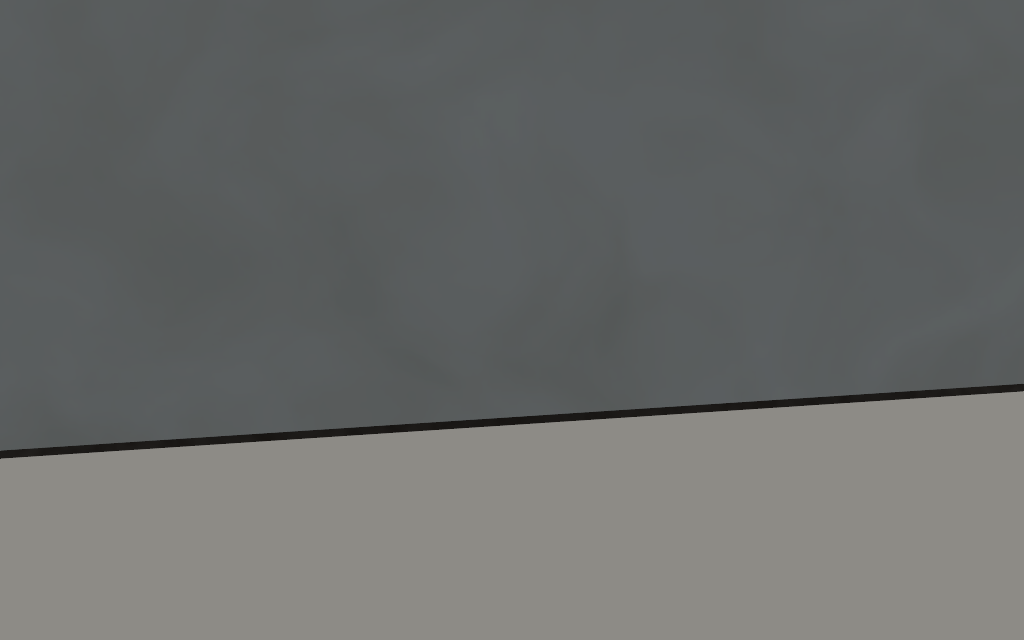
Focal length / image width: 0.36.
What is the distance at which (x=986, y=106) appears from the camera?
83.3 cm

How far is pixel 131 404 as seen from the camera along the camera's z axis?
2.822ft

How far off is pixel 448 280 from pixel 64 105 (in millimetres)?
834

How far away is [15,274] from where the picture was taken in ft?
2.70

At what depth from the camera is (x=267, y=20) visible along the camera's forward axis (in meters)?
0.78

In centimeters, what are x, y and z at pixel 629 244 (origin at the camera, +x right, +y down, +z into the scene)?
(25.2, -16.2, 84.8)

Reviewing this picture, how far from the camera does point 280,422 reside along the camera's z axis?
87.3cm

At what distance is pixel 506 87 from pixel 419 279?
1.418 ft

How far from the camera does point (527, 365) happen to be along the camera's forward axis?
2.863 ft

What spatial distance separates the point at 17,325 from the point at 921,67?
77.69 inches

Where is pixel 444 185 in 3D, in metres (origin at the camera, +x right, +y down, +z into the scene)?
(-0.141, -0.281, 0.824)

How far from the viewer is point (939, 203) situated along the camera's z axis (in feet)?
2.80

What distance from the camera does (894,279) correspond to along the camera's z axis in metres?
0.87

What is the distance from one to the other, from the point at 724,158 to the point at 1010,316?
2.472 feet

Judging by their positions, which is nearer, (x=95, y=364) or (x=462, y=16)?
(x=462, y=16)

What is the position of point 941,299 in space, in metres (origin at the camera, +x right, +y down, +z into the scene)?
(0.957, -0.046, 0.879)

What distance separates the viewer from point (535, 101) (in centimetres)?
80.9

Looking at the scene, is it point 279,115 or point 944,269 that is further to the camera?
point 944,269

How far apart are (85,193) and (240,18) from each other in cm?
47.7

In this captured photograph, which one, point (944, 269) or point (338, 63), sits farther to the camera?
point (944, 269)

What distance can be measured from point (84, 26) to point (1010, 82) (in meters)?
1.89
